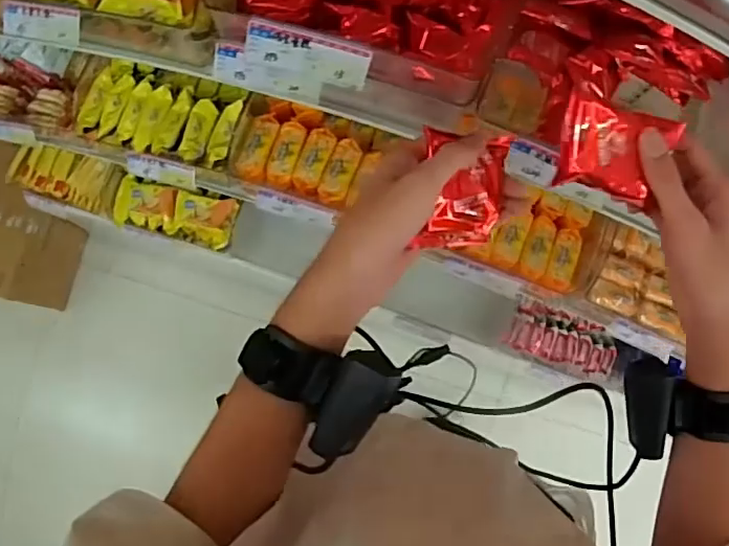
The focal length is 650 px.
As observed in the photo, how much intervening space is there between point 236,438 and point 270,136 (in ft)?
1.805

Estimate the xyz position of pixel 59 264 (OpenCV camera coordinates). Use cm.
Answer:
(-71.9, -5.6, 140.2)

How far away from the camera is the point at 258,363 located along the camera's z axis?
37.7 centimetres

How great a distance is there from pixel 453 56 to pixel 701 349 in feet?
1.027

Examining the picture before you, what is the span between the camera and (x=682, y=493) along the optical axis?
397 millimetres

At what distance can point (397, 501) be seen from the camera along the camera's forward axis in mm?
390

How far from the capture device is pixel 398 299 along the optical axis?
3.759ft

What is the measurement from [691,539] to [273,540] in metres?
0.287

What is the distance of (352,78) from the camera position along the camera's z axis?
20.18 inches

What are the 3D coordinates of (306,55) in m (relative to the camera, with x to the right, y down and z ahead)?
(-0.052, -0.177, 0.501)

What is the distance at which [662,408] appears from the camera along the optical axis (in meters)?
0.405

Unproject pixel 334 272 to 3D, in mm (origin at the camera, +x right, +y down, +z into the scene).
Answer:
(-18, -1, 387)

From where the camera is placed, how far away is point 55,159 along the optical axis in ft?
3.620

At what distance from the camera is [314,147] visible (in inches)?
33.25

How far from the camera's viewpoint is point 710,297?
37.0cm
